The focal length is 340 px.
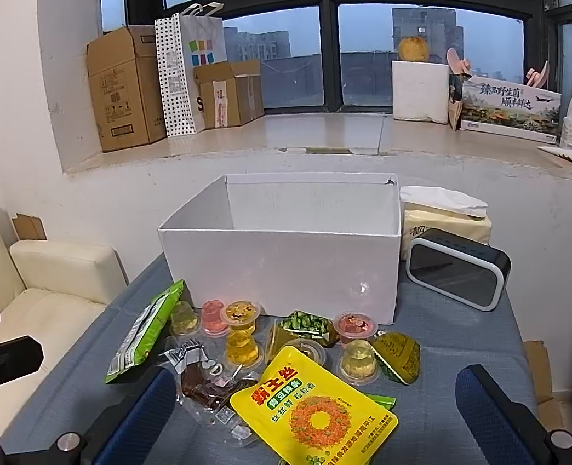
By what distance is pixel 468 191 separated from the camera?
1.883 feet

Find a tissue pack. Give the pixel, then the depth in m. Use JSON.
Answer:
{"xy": [445, 217], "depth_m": 0.438}

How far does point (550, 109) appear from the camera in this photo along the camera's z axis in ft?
2.179

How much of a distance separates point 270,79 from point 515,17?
91.1 centimetres

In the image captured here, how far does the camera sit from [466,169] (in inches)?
21.94

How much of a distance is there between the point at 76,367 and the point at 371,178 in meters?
0.496

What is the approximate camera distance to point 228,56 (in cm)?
114.8

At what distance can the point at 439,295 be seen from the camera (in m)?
0.405

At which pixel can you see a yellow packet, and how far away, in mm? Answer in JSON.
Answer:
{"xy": [315, 419], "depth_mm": 240}

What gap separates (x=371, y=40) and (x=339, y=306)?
0.995m

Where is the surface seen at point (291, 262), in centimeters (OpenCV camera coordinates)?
(0.6, 3.2, 36.2)

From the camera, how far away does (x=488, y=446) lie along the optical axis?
6.7cm

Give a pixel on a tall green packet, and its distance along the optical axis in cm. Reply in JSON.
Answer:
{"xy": [143, 331], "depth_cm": 34.2}

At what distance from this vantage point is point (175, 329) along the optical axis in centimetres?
39.5

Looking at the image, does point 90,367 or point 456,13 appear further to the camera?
point 456,13

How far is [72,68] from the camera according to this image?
0.820 m

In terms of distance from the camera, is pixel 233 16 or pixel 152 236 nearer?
pixel 152 236

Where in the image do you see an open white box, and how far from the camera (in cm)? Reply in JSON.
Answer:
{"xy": [284, 268], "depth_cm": 36.8}

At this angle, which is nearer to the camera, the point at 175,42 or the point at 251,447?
the point at 251,447

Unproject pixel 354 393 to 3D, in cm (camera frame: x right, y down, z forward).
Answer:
(5.7, 13.6, 25.9)

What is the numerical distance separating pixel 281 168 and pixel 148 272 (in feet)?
1.068

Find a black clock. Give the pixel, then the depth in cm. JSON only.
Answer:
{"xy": [456, 268], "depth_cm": 37.8}
